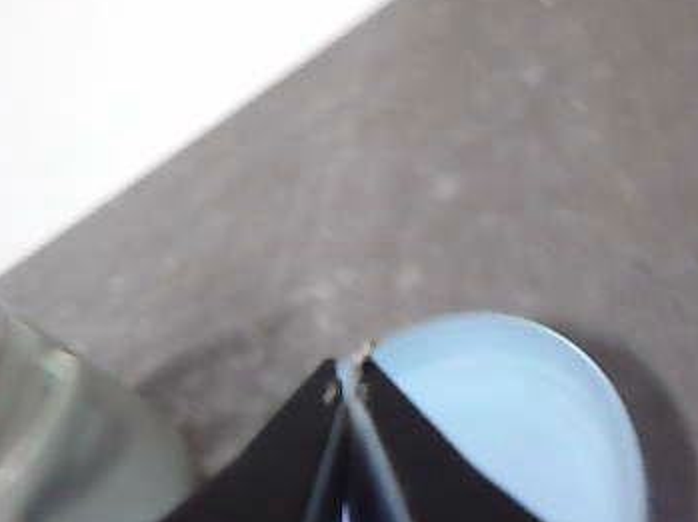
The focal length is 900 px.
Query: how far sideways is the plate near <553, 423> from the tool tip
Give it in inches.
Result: My estimate is 3 in right.
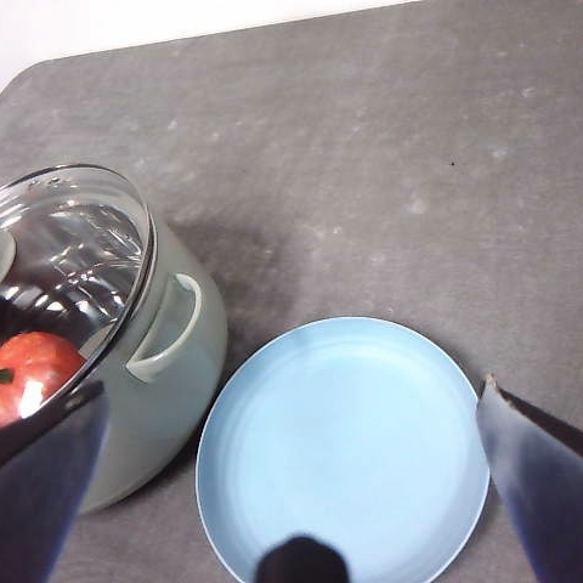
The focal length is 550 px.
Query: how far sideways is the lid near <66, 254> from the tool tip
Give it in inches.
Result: My estimate is 8 in left.
